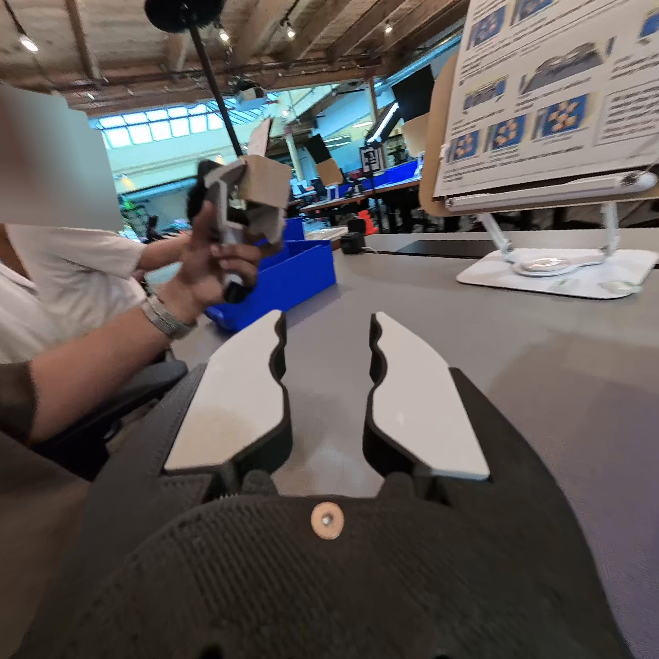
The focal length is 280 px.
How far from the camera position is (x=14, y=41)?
3468 millimetres

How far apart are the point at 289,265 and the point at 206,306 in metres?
0.243

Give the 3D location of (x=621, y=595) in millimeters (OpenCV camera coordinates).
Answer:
(149, 136, 141)

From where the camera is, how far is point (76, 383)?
334mm

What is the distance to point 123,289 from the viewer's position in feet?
3.138

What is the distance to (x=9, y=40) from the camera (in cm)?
344.6

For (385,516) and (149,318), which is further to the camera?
(149,318)

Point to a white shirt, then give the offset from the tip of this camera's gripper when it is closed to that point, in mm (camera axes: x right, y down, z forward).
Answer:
(71, 271), offset (-774, -168, 685)

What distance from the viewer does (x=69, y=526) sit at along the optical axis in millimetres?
224

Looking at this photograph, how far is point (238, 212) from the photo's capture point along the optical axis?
1.136ft

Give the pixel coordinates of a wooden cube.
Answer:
[265, 185]

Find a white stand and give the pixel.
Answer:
(556, 271)

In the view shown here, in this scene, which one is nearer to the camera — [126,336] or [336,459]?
[336,459]

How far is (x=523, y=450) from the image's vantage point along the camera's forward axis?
0.068 metres

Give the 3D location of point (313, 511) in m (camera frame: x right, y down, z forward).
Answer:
(-0.003, 0.034, 0.052)

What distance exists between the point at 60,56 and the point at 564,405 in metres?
6.771

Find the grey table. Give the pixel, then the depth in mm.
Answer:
[463, 338], 355 mm

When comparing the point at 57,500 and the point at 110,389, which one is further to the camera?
the point at 110,389

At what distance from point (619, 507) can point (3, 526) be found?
16.46 inches

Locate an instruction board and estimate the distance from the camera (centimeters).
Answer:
[552,89], 32.0 centimeters

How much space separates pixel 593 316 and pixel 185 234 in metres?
1.030

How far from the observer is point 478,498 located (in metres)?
0.058
